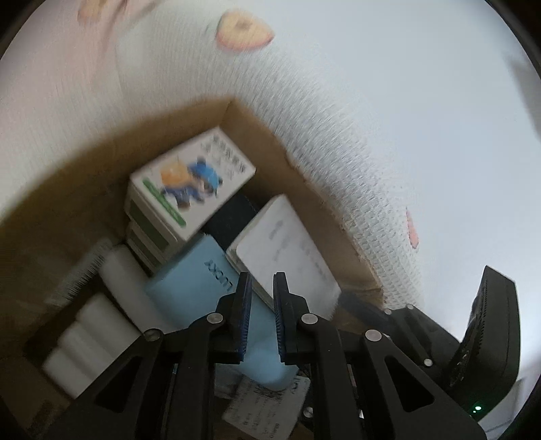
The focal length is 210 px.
Tell me: the spot at pixel (352, 358) or the spot at pixel (112, 98), which is nearer the camera? spot at pixel (352, 358)
Tell me: the spot at pixel (141, 352) or the spot at pixel (102, 312), which is nearer the camera? spot at pixel (141, 352)
Tell me: the spot at pixel (187, 388) or the spot at pixel (159, 333), which is nearer the camera? spot at pixel (187, 388)
Work out how far the spot at pixel (192, 350) is from the camera's viewpoint. Answer in cm. Digits only. 6.0
Can you estimate how far the spot at pixel (192, 350) is from the spot at pixel (159, 333) (cm)? Digits only. 2.1
The spot at pixel (187, 388) from the spot at pixel (112, 98), distance (cm)? Digits only. 37.6
